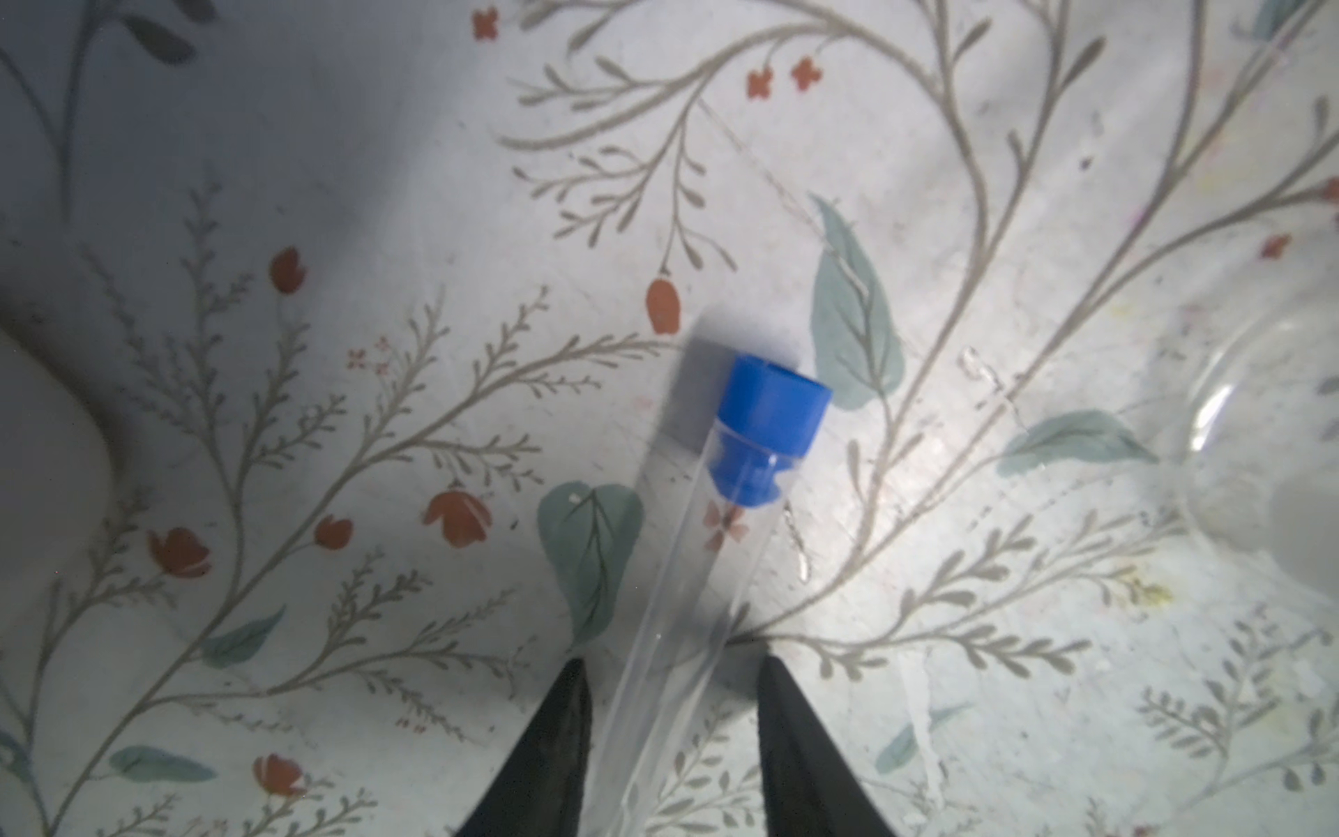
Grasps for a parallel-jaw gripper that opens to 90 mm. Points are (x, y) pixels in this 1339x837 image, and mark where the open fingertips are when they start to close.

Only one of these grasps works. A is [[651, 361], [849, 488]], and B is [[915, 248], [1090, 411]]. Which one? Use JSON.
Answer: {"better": "A", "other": "misses"}

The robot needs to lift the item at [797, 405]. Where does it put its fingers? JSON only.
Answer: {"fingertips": [[646, 391], [858, 462]]}

